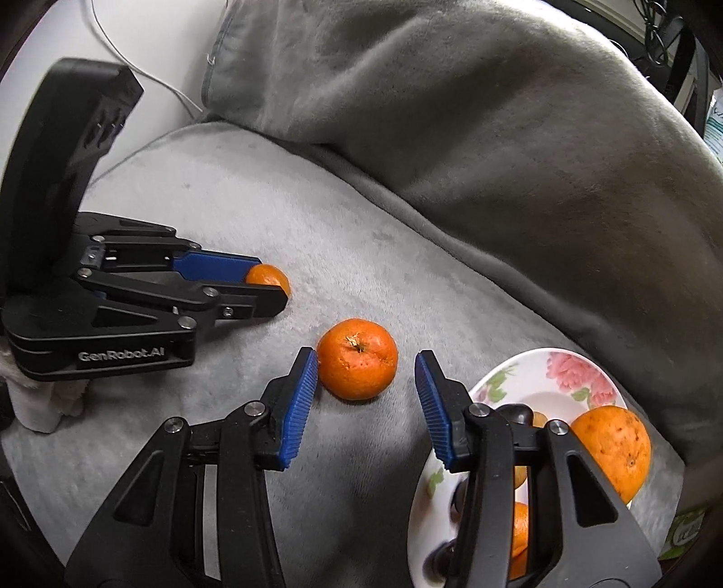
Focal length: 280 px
the mandarin at (357, 360) camera depth:
12 centimetres
measured depth of the point at (399, 108):
17 centimetres
depth to the floral plate at (565, 376):
14 centimetres
